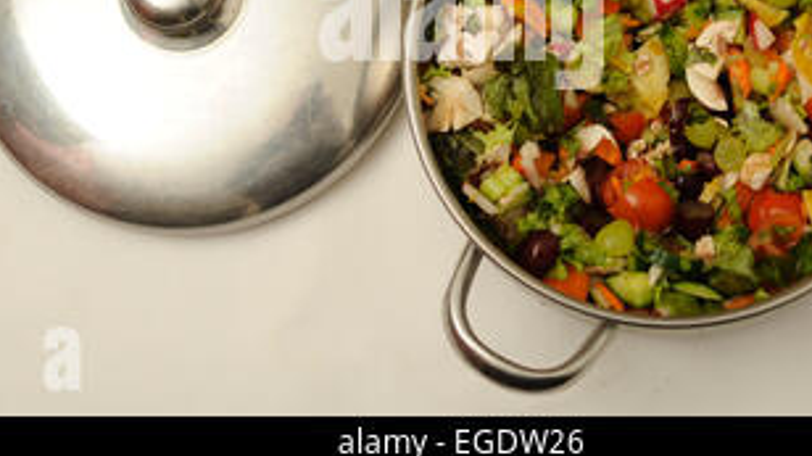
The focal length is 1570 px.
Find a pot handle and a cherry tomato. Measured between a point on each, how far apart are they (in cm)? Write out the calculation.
Pot handle: at (496, 359), depth ~ 68.9 cm
Cherry tomato: at (639, 196), depth ~ 73.9 cm
Gap in the image plane ~ 9.5 cm
Depth gap = 73.9 - 68.9 = 5.0 cm
Straight-line distance = sqrt(gap in the image plane**2 + depth gap**2) = sqrt(9.5**2 + 5.0**2) = 10.7 cm
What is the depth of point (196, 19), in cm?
77.5
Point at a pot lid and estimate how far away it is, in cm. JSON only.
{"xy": [180, 3], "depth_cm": 76.5}
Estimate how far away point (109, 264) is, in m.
0.852
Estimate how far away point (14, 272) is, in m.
0.860
